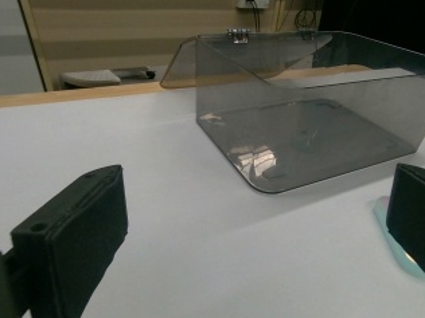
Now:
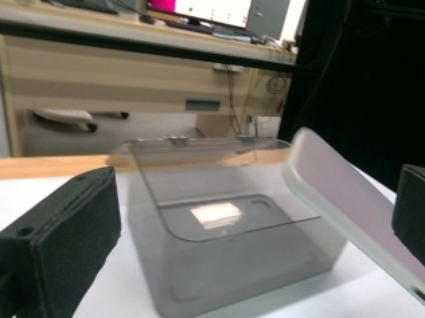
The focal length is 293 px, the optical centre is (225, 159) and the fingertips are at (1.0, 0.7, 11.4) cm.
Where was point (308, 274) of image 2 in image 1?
[393, 156]
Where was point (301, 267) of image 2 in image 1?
[384, 151]
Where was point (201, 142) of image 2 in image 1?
[262, 37]
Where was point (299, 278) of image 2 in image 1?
[384, 159]
